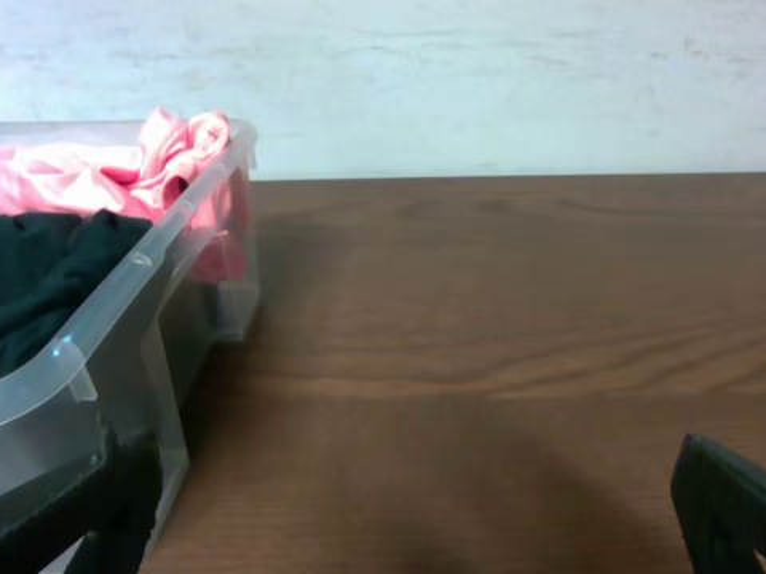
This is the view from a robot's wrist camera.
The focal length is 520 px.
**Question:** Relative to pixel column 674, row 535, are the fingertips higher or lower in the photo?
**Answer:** higher

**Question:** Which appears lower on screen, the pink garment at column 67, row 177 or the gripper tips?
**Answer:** the gripper tips

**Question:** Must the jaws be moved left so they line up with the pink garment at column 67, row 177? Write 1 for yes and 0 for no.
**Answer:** 1

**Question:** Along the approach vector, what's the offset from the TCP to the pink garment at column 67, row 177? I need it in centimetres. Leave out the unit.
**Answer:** 24.6

